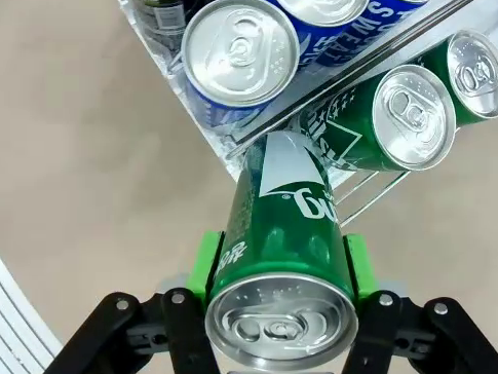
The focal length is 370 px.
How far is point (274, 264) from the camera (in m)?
0.10
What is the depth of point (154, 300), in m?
0.10
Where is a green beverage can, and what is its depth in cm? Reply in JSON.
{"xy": [279, 314], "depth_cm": 10.4}
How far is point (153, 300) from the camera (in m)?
0.10
